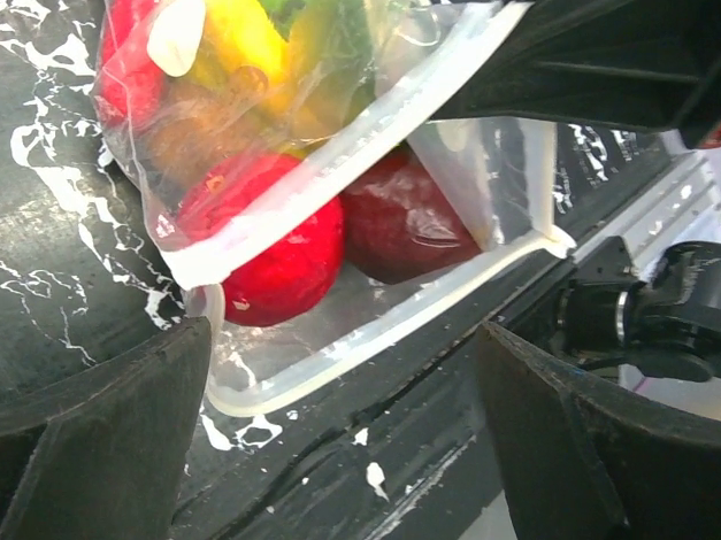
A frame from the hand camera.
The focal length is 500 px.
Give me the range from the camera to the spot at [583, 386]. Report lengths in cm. It's about 9.4 cm away.
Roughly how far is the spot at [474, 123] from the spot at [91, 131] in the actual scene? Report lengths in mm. My estimate is 197 mm.
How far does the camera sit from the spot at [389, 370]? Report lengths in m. Somewhere near 0.351 m.
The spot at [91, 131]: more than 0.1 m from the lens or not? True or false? True
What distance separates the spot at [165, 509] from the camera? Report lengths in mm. It's roughly 115 mm from the lens.
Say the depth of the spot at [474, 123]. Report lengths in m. About 0.209 m from the camera.
